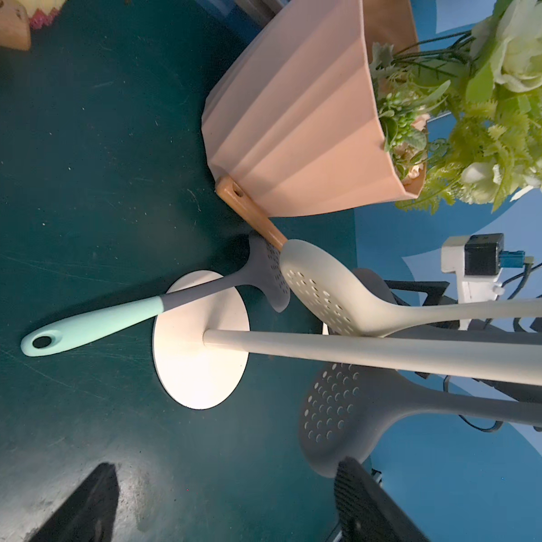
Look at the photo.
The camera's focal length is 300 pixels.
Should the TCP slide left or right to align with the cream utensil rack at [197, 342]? left
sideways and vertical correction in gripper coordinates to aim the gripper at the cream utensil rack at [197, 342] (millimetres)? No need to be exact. left: 31 mm, down: 98 mm
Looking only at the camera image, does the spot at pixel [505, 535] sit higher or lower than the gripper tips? lower
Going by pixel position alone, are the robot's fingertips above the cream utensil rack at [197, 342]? no
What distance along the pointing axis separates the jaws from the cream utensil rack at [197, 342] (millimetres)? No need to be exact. approx. 201 mm
